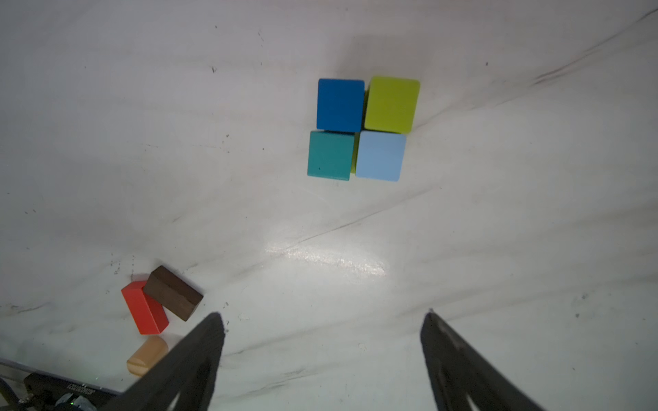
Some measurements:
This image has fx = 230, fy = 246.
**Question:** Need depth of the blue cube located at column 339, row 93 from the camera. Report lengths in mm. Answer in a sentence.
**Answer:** From the viewpoint of this photo, the blue cube located at column 339, row 93 is 146 millimeters away.

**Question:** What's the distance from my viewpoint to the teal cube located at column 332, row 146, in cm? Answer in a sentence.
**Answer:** The teal cube located at column 332, row 146 is at a depth of 15.5 centimeters.

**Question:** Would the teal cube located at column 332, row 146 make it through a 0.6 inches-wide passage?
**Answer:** nope

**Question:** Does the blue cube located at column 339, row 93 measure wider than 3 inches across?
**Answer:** nope

